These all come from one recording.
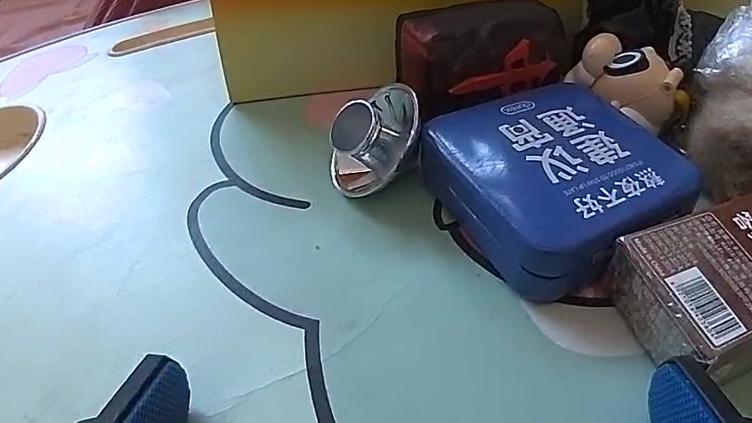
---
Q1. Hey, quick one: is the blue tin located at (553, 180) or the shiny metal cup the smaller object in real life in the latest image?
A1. the shiny metal cup

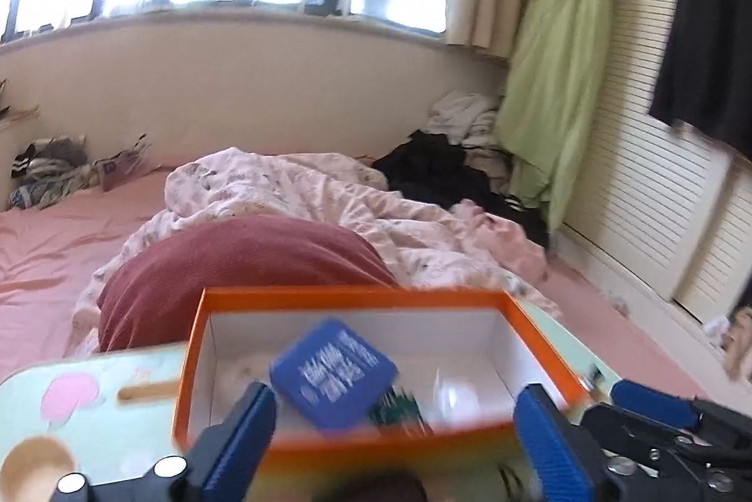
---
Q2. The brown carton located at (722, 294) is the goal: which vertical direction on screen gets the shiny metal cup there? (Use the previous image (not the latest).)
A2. down

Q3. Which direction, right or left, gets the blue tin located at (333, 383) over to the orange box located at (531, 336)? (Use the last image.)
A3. right

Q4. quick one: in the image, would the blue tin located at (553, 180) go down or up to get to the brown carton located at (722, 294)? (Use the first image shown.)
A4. down

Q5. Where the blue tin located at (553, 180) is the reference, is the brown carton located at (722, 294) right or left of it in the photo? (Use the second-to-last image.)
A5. right

